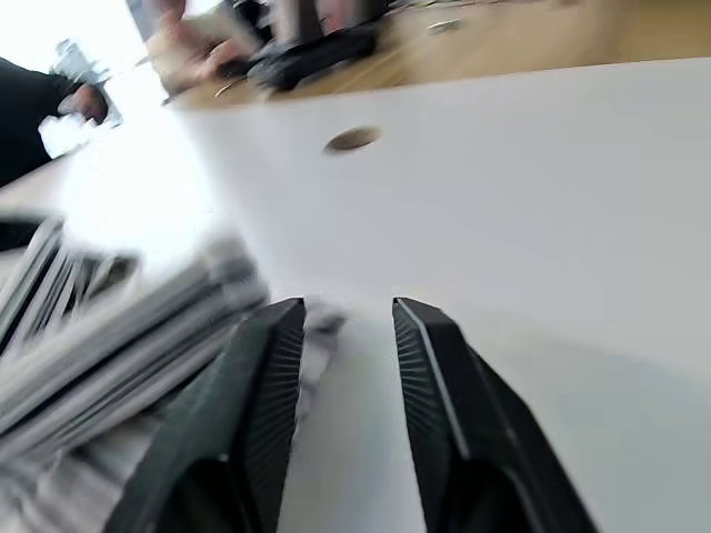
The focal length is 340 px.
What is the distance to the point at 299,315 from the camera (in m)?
0.092

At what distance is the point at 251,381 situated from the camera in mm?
61

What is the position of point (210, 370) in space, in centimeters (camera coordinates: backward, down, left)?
(-6.5, 1.6, 2.8)

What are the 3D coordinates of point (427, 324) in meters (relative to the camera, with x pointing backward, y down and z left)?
(-0.075, 0.009, -0.016)

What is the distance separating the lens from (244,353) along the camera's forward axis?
67 mm

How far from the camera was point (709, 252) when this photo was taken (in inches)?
5.20

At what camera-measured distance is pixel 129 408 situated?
11.4 centimetres

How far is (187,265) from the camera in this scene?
106 millimetres

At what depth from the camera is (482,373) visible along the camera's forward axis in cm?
6.4

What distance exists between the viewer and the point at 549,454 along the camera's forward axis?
0.189ft

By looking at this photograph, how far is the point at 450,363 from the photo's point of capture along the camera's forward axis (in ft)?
0.215
